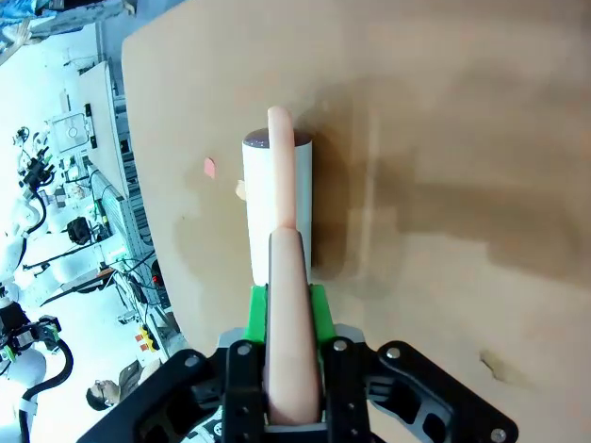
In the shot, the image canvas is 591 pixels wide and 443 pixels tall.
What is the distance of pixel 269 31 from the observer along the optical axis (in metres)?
0.21

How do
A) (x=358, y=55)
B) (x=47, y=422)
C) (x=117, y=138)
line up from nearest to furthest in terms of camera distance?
(x=358, y=55) < (x=117, y=138) < (x=47, y=422)

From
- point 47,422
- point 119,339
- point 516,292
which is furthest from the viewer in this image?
point 119,339

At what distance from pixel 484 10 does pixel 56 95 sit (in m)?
4.79

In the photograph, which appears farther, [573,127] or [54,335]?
[54,335]

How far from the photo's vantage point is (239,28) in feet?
0.74

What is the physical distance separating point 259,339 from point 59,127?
1.96 m

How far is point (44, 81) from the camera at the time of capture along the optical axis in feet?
10.54

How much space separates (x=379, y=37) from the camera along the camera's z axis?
0.15 m

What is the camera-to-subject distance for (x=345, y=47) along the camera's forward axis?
0.553 feet

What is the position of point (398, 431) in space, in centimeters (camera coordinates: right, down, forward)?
(8.5, 17.3, 23.7)

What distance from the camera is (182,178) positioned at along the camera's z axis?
1.293 ft

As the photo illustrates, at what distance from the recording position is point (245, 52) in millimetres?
232

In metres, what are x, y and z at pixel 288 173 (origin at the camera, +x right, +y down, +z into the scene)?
(-0.003, -0.023, 0.167)

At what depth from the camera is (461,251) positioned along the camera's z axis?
157 millimetres

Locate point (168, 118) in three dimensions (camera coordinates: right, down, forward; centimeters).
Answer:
(-15.1, -12.3, 37.5)

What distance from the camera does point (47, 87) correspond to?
128.66 inches

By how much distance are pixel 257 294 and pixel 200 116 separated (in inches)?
9.08

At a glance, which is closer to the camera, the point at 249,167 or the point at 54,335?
the point at 249,167

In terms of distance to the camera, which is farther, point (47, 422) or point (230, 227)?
point (47, 422)

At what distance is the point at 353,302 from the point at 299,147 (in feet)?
0.37

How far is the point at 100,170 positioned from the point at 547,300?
2066 millimetres

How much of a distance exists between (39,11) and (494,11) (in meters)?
1.91
